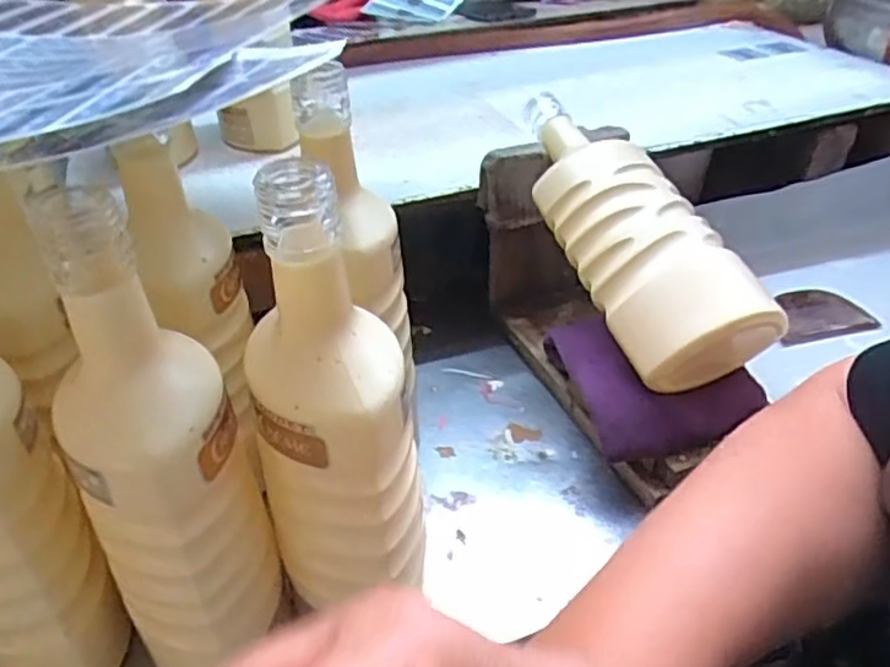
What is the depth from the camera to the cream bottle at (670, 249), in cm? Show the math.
Opposite edges: (526, 103), (738, 367)
Real span across the view ≈ 23.2 cm
Span in the image = √((738 - 526)² + (367 - 103)²) = 339 px
Focal length ≈ 730 px
Distance from the camera = focal length · real span / span in the image = 730 · 23.2 / 339 = 50.0 cm
